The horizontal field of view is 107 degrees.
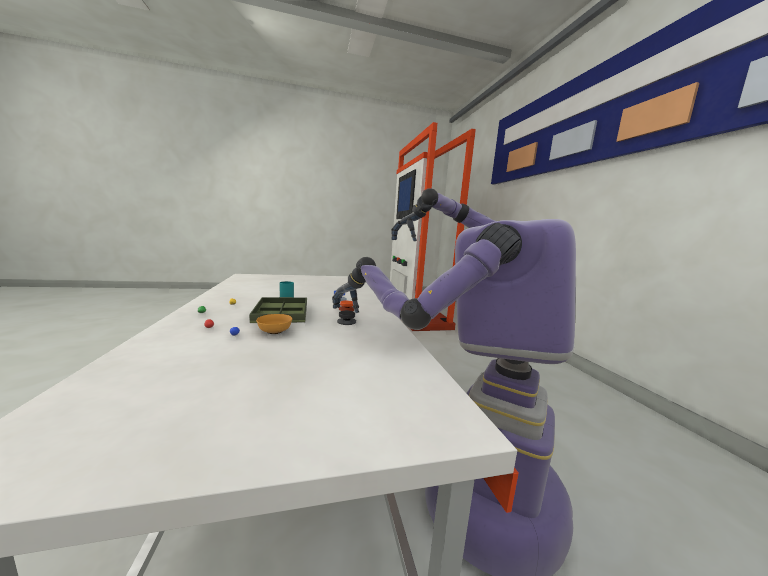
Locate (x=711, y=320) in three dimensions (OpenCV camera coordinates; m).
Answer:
(2.042, 0.203, 1.773)

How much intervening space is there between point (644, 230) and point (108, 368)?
120.76 inches

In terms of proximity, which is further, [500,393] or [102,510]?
[500,393]

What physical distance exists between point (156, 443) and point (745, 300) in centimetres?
272.4

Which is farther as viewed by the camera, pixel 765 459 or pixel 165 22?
pixel 165 22

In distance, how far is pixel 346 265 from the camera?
528.5cm

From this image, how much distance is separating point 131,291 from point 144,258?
0.579 metres

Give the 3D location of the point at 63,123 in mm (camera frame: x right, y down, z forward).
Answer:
(-4454, -2286, 3952)

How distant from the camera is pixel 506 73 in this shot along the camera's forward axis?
3721 millimetres

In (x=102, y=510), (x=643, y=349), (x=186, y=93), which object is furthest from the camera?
(x=186, y=93)

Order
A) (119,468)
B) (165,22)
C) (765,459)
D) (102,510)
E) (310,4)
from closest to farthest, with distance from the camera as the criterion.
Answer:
(102,510)
(119,468)
(765,459)
(310,4)
(165,22)

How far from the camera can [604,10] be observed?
236.7 cm

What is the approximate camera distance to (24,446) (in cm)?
45.1

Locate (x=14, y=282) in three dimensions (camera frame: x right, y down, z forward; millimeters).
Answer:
(-5330, -79, 4102)

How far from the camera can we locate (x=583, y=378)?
246.3cm

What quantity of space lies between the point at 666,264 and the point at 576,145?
1.303 metres

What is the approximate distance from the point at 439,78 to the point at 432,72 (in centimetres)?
18.8

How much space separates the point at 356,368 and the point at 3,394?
2.534 metres

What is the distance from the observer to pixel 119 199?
4.279m

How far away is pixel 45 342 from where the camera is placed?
2.479 meters

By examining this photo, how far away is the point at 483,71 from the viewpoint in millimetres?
3802

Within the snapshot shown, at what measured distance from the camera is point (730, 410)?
1687mm
